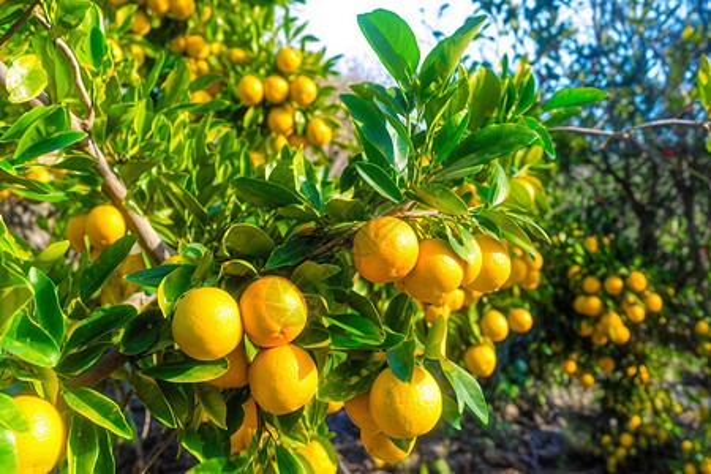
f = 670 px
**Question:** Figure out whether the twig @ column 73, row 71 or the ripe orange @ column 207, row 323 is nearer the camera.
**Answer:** ripe orange

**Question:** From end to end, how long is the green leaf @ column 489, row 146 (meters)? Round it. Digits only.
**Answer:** 0.08

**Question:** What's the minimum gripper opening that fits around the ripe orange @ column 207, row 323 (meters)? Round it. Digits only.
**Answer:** 0.05

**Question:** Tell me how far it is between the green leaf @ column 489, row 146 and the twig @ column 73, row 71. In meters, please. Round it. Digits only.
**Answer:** 0.36

